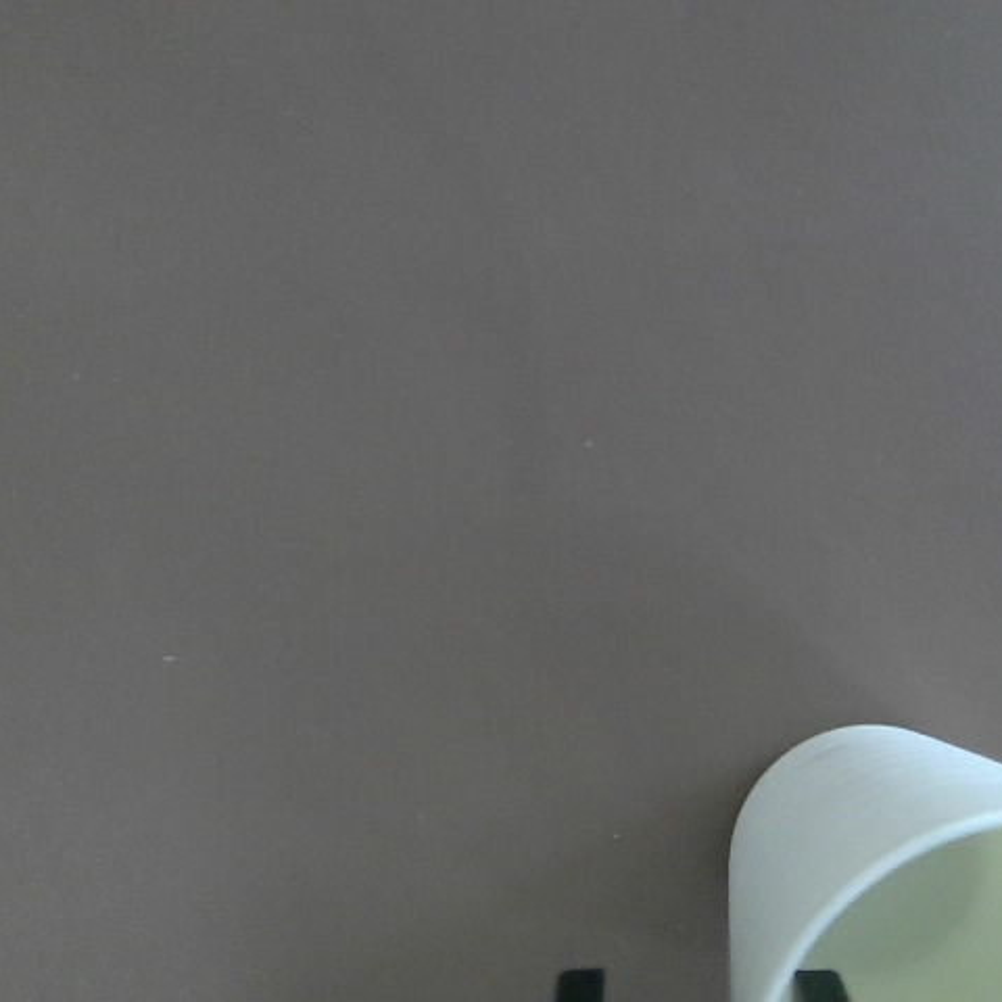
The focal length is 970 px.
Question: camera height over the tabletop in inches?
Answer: 8.0 inches

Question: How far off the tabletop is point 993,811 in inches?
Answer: 1.4 inches

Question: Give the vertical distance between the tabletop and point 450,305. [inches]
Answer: 0.0 inches

